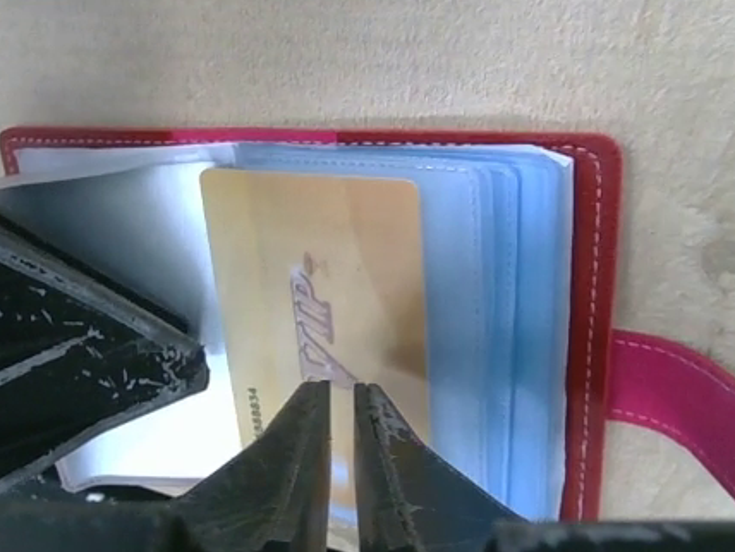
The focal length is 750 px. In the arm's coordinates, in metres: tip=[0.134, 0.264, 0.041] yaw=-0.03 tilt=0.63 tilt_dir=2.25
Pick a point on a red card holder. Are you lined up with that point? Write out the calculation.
Red card holder: at (646, 382)
Going straight down, the gripper lands at: (384, 361)
Gap right in the picture ≈ 0.055 m
Gap up in the picture ≈ 0.002 m
Picture right, in the arm's axes = (cos(yaw), sin(yaw)) = (cos(-0.03), sin(-0.03)) = (1.000, -0.030)
Picture up, in the arm's axes = (-sin(yaw), cos(yaw)) = (0.030, 1.000)
Move = gap right × picture right + gap up × picture up = 0.055 × (1.000, -0.030) + 0.002 × (0.030, 1.000) = (0.055, 0.000) m
Target = tip + move = (0.134, 0.264) + (0.055, 0.000) = (0.189, 0.264) m
Distance to move = √(0.055² + 0.000²) = 0.055 m
Lined up (within 0.02 m)? 0.055 ≥ 0.02, so no
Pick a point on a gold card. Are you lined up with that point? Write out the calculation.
Gold card: at (311, 233)
Going straight down, the gripper lands at: (384, 361)
Gap right in the picture ≈ -0.017 m
Gap up in the picture ≈ 0.028 m
Picture right, in the arm's axes = (cos(yaw), sin(yaw)) = (cos(-0.03), sin(-0.03)) = (1.000, -0.030)
Picture up, in the arm's axes = (-sin(yaw), cos(yaw)) = (0.030, 1.000)
Move = gap right × picture right + gap up × picture up = -0.017 × (1.000, -0.030) + 0.028 × (0.030, 1.000) = (-0.016, 0.029) m
Target = tip + move = (0.134, 0.264) + (-0.016, 0.029) = (0.118, 0.293) m
Distance to move = √((-0.016)² + 0.029²) = 0.033 m
Lined up (within 0.02 m)? 0.033 ≥ 0.02, so no
